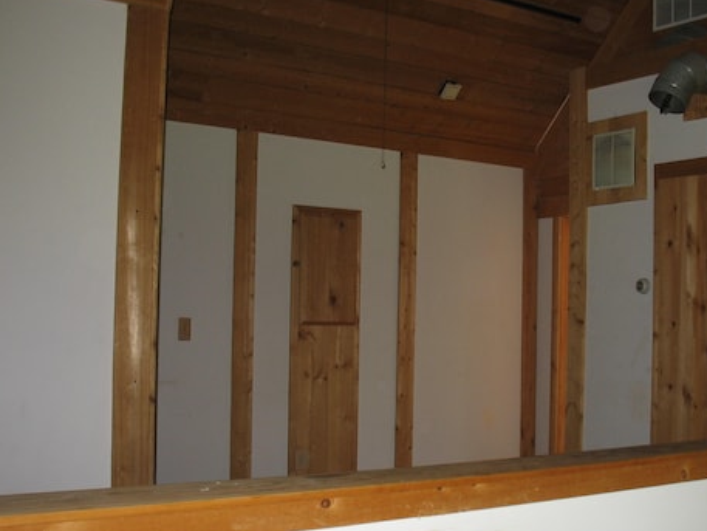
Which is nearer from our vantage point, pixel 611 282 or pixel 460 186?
pixel 611 282

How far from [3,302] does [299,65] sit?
267 centimetres

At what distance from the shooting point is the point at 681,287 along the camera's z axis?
4137 mm

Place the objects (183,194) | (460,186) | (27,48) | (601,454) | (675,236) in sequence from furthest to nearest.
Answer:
(460,186) > (183,194) > (675,236) > (27,48) > (601,454)

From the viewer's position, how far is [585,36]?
5.63m

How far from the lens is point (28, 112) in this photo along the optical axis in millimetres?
3072

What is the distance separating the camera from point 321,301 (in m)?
5.47

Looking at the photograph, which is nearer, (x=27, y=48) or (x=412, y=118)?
(x=27, y=48)

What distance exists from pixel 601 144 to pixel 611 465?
299 cm

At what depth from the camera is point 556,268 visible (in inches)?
247

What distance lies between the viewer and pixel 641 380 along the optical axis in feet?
14.2

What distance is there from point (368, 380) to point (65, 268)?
2.91 m

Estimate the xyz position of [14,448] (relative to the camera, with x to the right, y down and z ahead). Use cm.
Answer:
(-119, 65, 300)

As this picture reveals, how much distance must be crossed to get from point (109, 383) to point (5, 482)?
1.57ft

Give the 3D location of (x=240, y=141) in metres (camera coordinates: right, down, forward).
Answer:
(-0.69, -0.76, 5.21)

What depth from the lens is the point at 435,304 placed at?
5968 mm

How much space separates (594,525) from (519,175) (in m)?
4.71

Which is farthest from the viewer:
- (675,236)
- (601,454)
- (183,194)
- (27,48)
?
(183,194)

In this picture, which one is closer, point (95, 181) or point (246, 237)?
point (95, 181)

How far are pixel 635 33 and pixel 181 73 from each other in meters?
2.94

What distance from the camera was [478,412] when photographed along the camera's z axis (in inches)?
242

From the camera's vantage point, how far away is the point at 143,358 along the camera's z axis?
3149 millimetres

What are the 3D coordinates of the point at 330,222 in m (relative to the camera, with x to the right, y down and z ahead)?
(-0.15, -0.28, 5.54)
